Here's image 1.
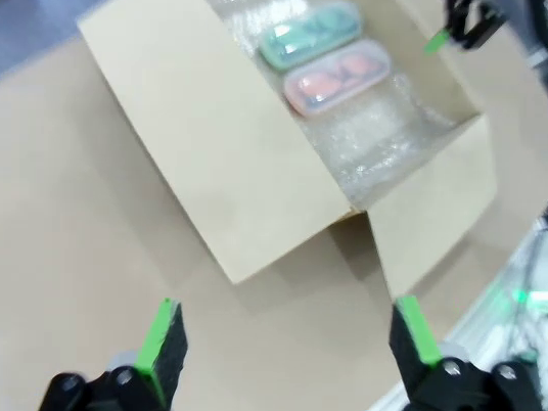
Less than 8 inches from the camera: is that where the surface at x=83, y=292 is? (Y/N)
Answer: N
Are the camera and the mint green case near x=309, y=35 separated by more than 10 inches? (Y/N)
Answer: Y
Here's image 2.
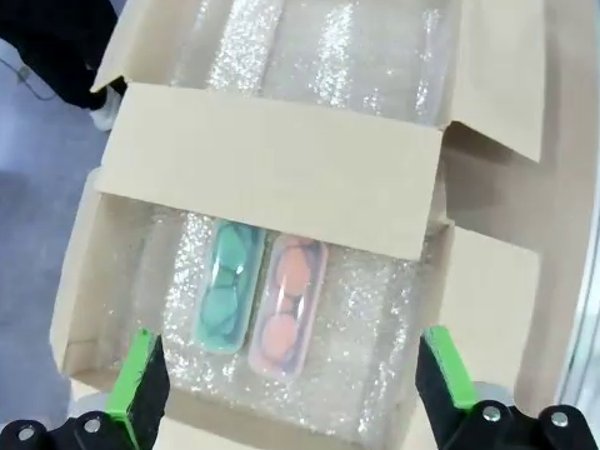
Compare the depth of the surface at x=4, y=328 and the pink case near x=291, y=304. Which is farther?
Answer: the surface at x=4, y=328
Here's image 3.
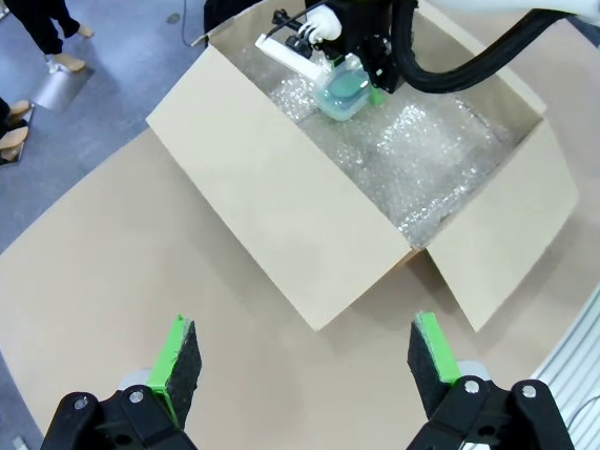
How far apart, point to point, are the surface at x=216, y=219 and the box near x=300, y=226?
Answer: roughly 5.3 inches
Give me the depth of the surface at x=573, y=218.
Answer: roughly 18.2 inches
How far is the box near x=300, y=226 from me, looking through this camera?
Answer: roughly 14.9 inches
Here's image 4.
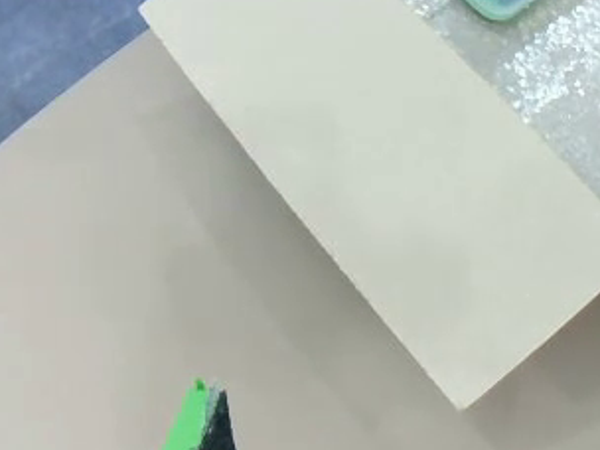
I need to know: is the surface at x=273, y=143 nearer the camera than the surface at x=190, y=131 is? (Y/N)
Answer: Y
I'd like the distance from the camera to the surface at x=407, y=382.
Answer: roughly 16.9 inches
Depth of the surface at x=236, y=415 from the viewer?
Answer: roughly 17.4 inches
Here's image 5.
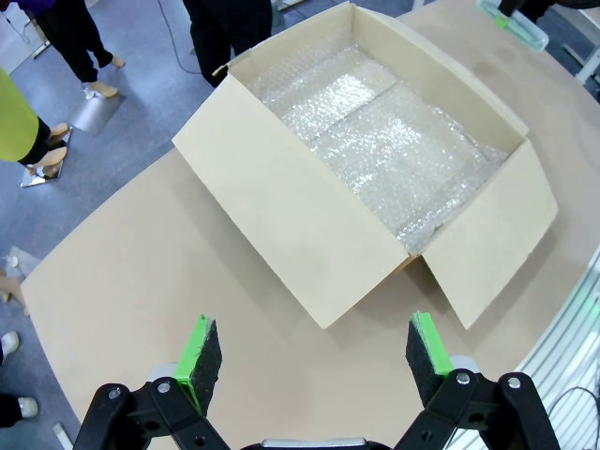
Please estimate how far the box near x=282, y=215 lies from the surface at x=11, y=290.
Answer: roughly 71.9 inches
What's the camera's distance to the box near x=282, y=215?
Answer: roughly 15.4 inches
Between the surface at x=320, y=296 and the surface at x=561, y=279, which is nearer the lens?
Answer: the surface at x=320, y=296
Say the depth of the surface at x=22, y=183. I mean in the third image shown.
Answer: roughly 58.6 inches
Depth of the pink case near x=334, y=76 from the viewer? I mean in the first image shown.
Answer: roughly 18.3 inches
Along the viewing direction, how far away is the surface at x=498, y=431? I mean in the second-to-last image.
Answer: roughly 16.2 inches
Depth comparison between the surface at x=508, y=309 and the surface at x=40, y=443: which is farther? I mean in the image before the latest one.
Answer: the surface at x=40, y=443
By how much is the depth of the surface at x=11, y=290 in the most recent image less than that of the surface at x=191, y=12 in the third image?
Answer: 17.6 inches
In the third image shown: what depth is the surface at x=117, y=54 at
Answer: roughly 67.0 inches
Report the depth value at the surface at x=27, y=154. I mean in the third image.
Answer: roughly 60.4 inches
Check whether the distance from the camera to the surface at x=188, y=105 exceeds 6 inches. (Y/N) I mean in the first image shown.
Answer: Y
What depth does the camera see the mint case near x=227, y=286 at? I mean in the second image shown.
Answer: roughly 19.8 inches
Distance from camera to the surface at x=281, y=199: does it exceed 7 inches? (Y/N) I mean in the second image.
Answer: Y
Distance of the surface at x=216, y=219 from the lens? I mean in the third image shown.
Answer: roughly 18.3 inches
